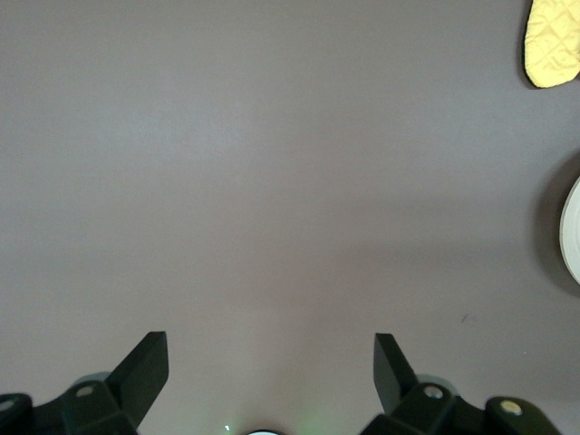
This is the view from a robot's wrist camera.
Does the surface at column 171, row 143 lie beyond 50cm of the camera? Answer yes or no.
yes
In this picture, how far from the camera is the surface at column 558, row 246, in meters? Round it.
Somewhere near 0.63m.
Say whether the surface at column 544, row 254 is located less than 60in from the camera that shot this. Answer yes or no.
yes
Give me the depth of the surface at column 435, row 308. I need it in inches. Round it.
Around 26in.
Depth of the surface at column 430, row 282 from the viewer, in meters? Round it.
Roughly 0.65m.
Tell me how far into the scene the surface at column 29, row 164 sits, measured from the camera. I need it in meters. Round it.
Around 0.63m.
